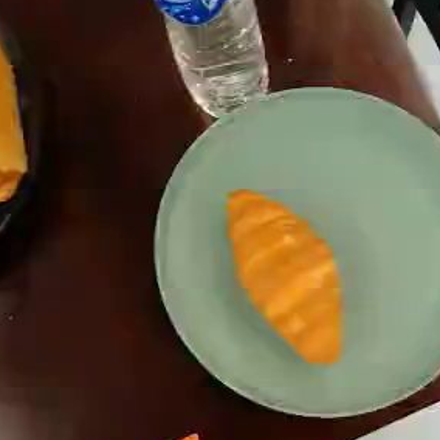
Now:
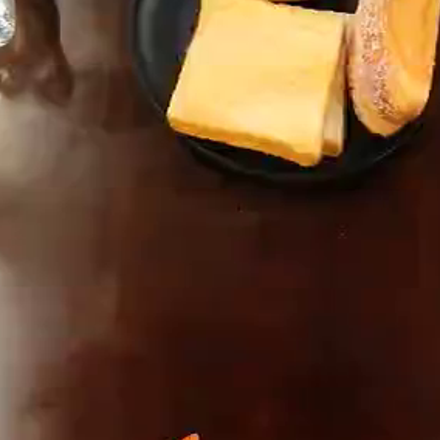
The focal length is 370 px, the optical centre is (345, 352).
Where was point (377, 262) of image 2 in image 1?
[58, 329]
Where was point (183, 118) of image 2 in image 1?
out of view
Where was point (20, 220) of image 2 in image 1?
out of view
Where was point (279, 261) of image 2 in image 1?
out of view
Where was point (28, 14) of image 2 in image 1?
out of view
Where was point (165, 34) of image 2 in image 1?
out of view
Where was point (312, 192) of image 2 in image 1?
out of view
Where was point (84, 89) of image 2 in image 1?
out of view
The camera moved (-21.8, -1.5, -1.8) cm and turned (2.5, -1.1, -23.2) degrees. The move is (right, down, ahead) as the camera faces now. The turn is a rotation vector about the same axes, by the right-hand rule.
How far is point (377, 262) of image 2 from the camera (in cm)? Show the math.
In image 1: (58, 329)
Lens distortion: small
With the camera's turn undone = (58, 329) rotated by (-2.5, 1.1, 23.2) degrees = (100, 238)
Shift in x = 100 − 377 = -277 px
Pixels from centre = 100 − 345 = -245 px
Depth = (focal length × move right − pixels from centre × move ahead) / shift = (370 × (-21.8) − (-245) × (-1.8)) / (-277) = (-8066 − 441) / (-277) = -8507 / (-277) = 30.7 cm
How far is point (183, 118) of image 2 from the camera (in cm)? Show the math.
In image 1: out of view, so can't triangulate
Estimated depth ≈ 26.4 cm
